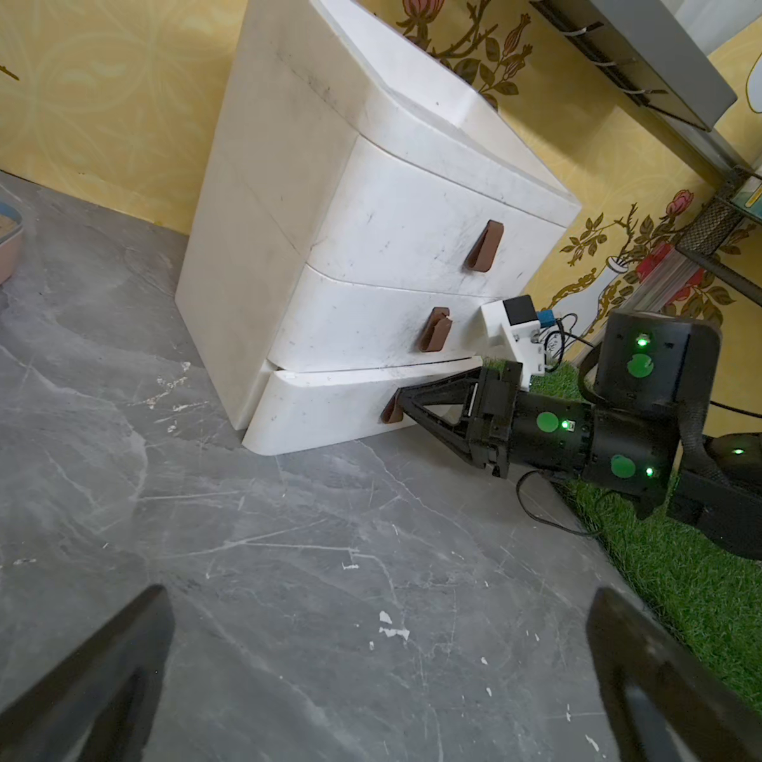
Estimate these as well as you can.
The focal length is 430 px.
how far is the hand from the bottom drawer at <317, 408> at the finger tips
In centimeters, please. 24.7 cm.
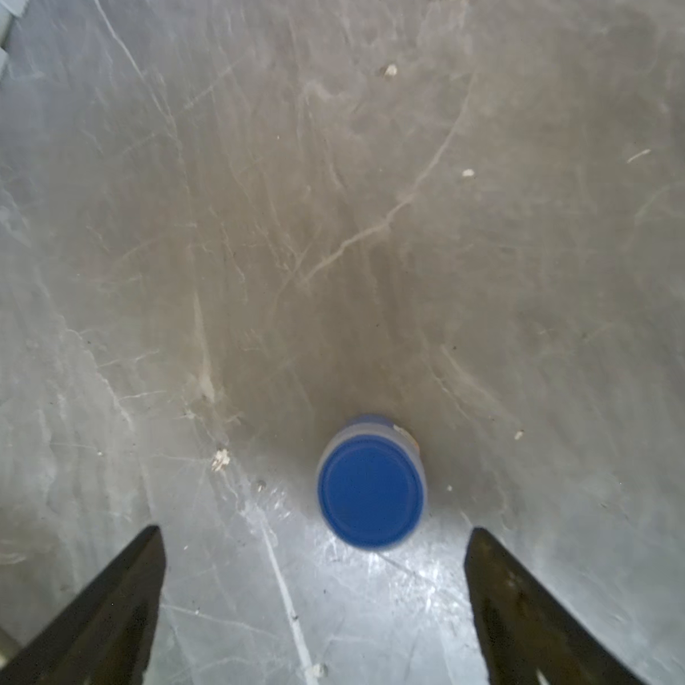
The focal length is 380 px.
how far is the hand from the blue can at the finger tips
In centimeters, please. 2.8 cm.
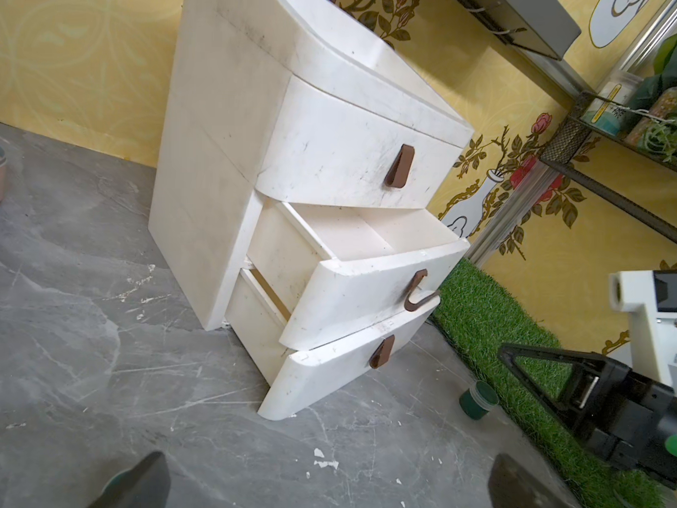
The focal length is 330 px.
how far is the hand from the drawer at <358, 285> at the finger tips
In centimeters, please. 15.4 cm.
